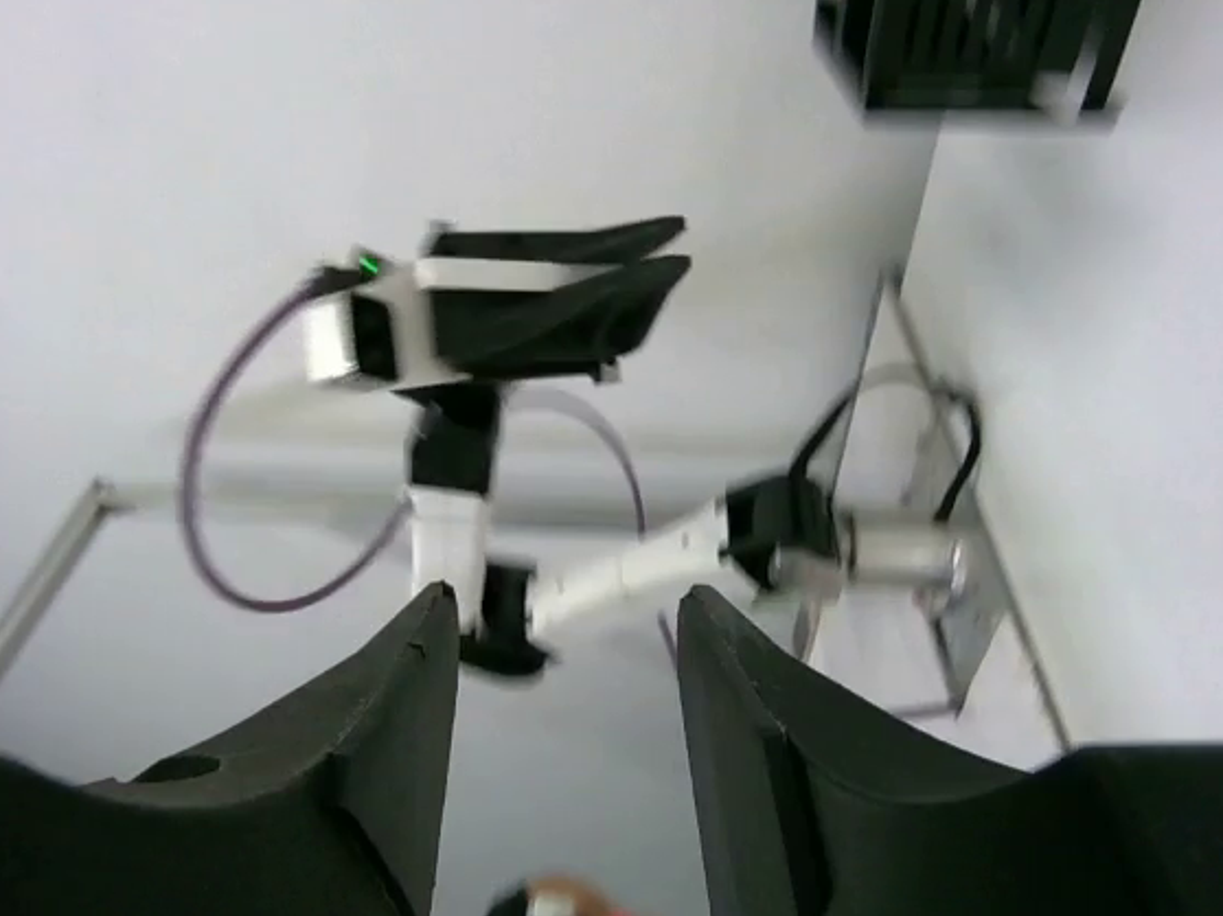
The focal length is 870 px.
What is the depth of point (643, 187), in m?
0.858
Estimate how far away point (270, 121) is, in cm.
84.2
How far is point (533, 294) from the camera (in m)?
0.403
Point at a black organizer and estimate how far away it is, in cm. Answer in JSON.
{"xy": [987, 23], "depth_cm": 42.5}
